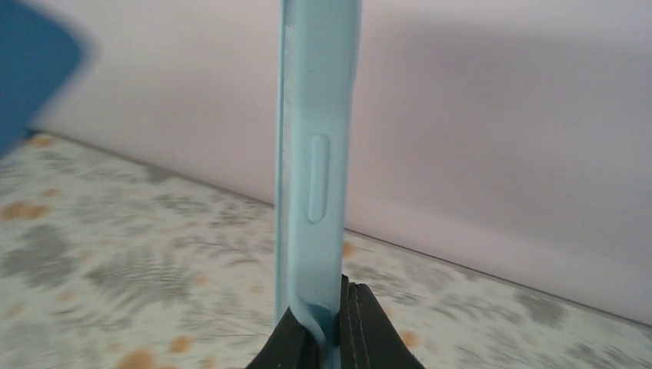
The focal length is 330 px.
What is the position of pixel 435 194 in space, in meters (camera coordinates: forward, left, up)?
(0.371, -0.122, -0.008)

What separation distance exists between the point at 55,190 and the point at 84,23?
1.037 feet

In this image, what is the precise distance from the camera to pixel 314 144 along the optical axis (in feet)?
0.199

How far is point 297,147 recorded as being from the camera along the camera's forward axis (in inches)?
2.40

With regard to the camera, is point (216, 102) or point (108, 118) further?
point (108, 118)

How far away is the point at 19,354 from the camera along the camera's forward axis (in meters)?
0.398

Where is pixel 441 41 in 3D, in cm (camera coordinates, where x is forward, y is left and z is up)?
(24.5, -8.5, 10.9)

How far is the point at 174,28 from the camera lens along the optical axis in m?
0.335

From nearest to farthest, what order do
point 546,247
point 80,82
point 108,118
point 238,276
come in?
1. point 546,247
2. point 238,276
3. point 80,82
4. point 108,118

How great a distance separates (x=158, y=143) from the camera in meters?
0.525

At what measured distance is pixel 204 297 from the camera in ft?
1.423

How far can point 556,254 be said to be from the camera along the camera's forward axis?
367mm

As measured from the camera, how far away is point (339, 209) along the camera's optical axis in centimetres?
6.4

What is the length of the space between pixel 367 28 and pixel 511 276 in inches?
14.32

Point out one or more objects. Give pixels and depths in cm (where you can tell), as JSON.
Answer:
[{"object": "wall", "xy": [500, 154], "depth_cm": 29.7}, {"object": "phone", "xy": [31, 69]}]

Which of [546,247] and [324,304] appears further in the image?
[546,247]

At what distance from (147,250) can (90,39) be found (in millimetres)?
285

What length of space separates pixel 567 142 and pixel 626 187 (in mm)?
67
